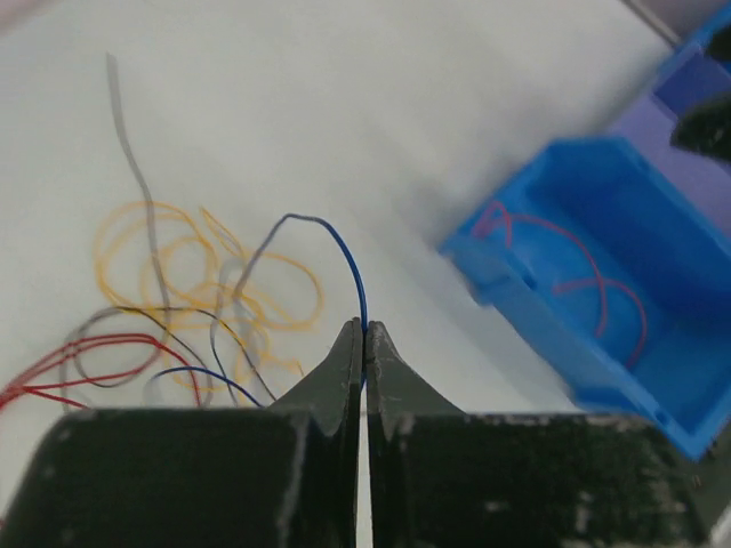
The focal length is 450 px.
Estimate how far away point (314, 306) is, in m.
0.420
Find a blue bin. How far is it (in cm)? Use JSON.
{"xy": [589, 208], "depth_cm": 43.1}
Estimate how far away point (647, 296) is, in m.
0.446
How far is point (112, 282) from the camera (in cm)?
40.6
